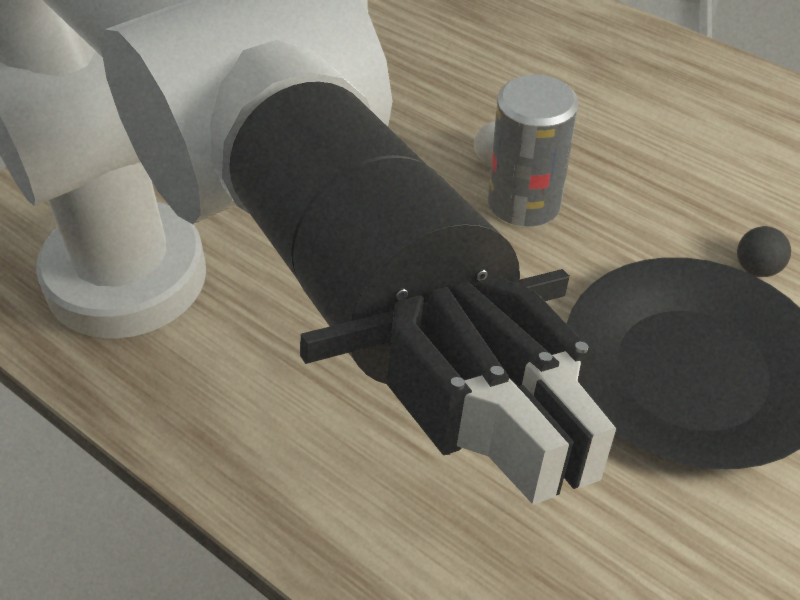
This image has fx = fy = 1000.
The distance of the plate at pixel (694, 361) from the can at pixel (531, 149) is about 214 mm.
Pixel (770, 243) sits 820 mm from the camera.
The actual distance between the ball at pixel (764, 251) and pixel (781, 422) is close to 154 mm.
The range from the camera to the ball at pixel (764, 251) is 820 mm.
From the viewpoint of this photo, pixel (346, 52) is 483 mm away.
